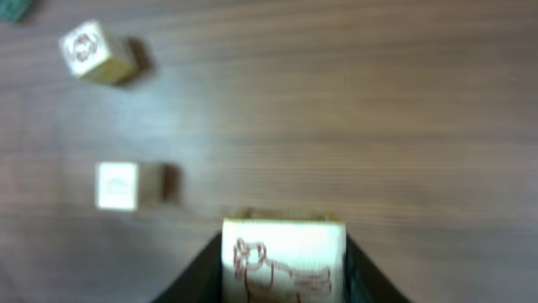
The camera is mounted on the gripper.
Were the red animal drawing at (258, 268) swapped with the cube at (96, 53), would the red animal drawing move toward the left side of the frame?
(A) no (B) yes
B
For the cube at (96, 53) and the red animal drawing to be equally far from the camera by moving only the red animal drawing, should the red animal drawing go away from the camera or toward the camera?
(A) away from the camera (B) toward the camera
A
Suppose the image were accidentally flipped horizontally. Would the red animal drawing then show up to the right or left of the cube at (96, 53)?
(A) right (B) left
B
